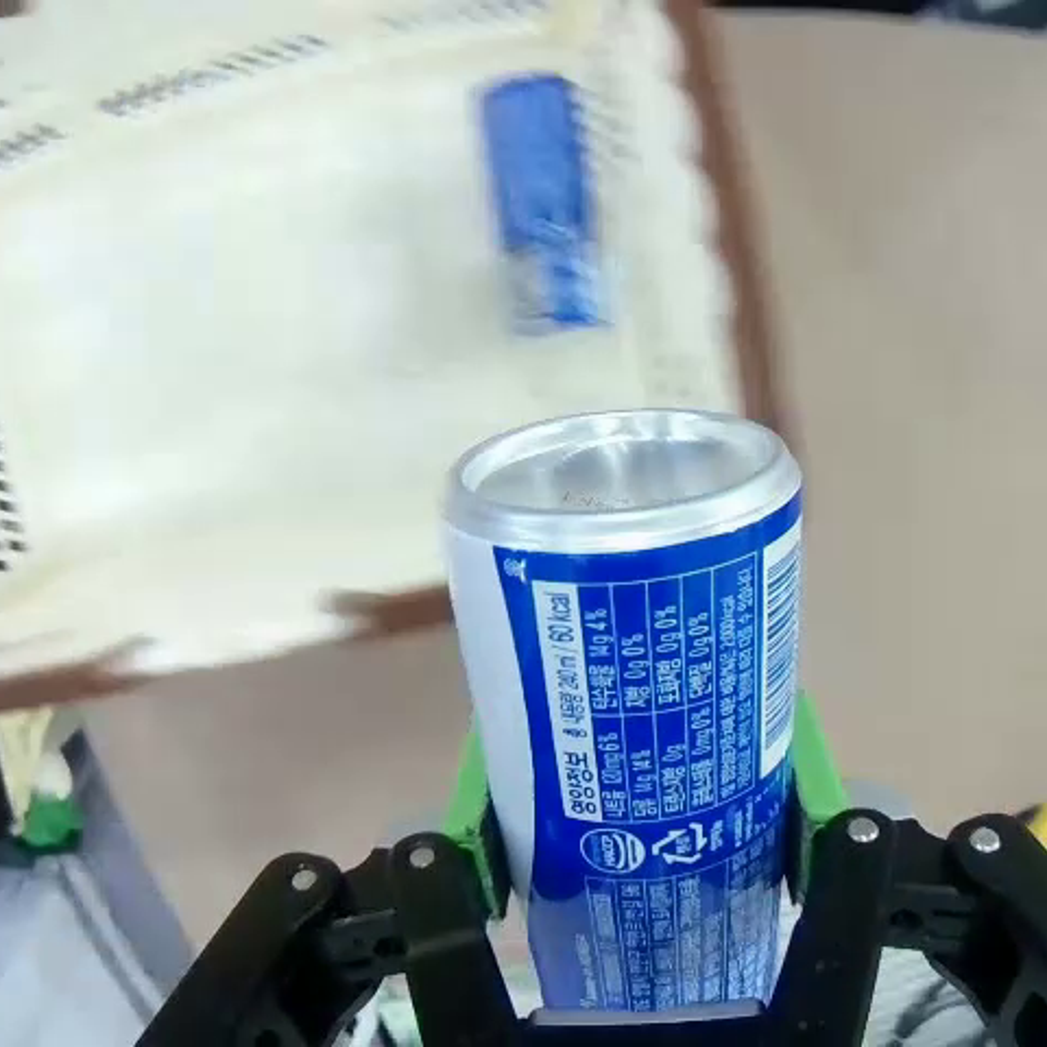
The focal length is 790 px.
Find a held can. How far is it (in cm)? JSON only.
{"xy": [631, 701], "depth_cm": 9.8}
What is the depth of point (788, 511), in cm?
10.2
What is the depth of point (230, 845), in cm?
46.6
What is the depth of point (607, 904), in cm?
11.2
